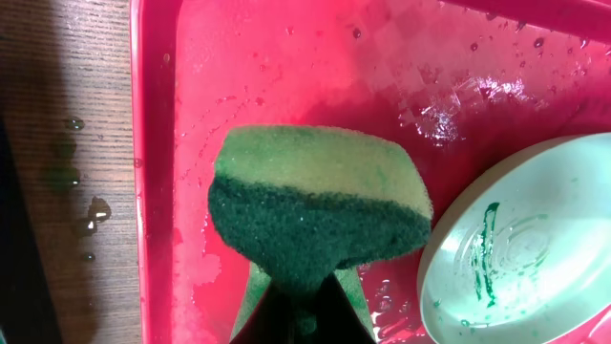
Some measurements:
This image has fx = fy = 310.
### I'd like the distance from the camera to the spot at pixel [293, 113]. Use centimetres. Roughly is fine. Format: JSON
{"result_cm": 15}

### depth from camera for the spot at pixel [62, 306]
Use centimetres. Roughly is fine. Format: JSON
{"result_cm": 18}

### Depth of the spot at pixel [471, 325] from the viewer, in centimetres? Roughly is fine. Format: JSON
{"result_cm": 24}

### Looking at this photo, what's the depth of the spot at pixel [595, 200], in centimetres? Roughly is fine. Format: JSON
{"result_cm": 21}

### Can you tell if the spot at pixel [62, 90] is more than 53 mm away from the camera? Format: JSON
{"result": true}

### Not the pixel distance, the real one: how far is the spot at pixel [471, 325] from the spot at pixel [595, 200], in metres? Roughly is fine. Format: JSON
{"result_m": 0.12}

